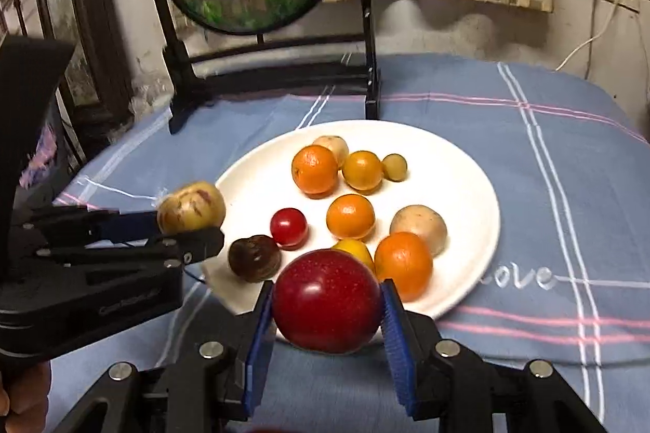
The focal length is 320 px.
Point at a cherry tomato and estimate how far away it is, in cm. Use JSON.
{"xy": [289, 226], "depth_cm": 25.3}
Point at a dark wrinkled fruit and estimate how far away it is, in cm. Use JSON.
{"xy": [253, 257], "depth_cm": 23.4}
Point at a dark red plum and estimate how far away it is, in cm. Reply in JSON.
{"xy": [328, 299], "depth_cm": 9.4}
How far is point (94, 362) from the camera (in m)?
0.201
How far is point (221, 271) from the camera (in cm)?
23.7
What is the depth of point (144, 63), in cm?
130.8
